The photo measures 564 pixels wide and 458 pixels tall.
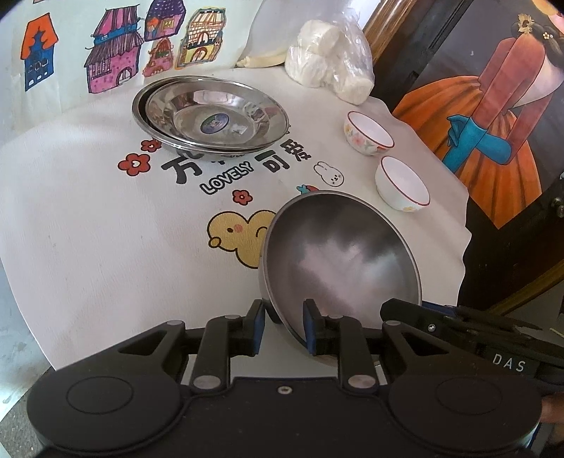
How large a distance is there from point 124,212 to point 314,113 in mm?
344

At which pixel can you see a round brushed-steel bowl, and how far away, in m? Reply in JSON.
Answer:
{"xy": [342, 254], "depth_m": 0.197}

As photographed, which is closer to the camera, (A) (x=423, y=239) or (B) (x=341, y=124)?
(A) (x=423, y=239)

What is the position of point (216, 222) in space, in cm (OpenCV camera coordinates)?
(-5.6, -1.6, 21.2)

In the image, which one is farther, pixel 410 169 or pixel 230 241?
pixel 410 169

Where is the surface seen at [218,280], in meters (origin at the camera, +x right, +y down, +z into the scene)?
(-0.048, 0.027, 0.186)

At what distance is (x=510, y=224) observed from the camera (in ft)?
2.376

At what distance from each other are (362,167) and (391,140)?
0.087 meters

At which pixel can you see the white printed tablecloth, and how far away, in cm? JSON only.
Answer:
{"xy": [106, 211], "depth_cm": 17.4}

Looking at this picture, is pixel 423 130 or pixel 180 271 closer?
pixel 180 271

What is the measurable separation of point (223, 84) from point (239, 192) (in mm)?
171

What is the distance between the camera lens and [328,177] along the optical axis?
0.311 metres

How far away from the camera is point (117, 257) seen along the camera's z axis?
161 millimetres

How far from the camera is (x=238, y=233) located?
215 millimetres

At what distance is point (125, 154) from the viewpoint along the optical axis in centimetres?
20.8

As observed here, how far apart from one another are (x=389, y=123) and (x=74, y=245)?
0.621m

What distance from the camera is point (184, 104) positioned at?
0.861ft

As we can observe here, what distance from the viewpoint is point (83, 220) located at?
0.162 m

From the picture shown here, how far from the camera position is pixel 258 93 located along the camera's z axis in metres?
0.298
